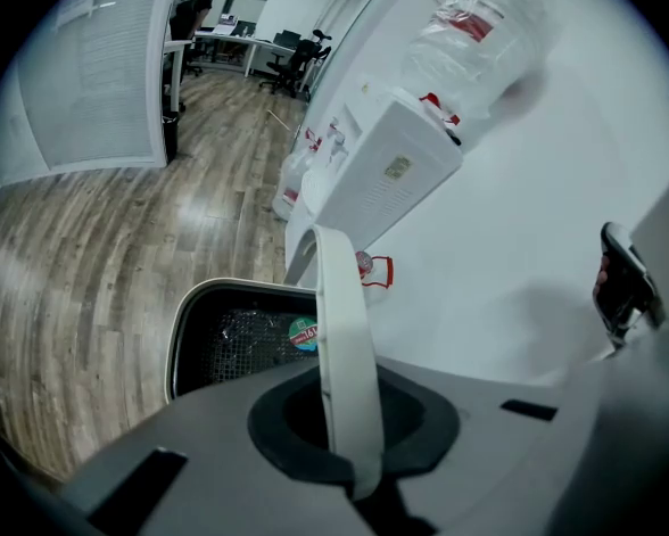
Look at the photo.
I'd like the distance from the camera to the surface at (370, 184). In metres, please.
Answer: 0.43 m.
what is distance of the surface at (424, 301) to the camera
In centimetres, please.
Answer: 48 cm.
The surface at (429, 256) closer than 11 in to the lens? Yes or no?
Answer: No.
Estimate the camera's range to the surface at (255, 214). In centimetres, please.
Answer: 97 cm.
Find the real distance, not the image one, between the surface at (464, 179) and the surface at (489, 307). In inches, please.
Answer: 14 in.
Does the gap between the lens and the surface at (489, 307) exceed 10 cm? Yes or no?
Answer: Yes.
